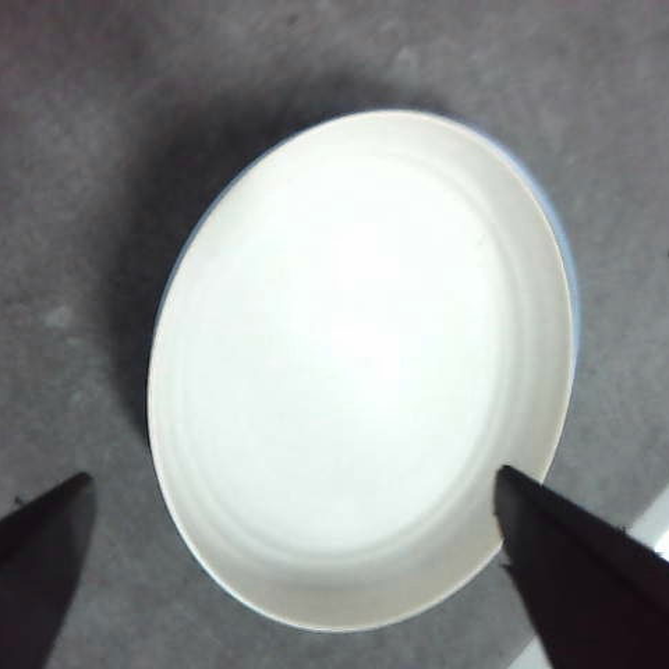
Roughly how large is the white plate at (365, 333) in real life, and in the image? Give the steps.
True span: about 20.3 cm
Edge pixels: (324, 629), (398, 110)
Span in the image = sqrt((398 - 324)^2 + (629 - 110)^2) = 524 px
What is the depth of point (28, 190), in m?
0.22
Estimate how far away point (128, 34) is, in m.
0.22
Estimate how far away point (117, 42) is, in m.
0.22
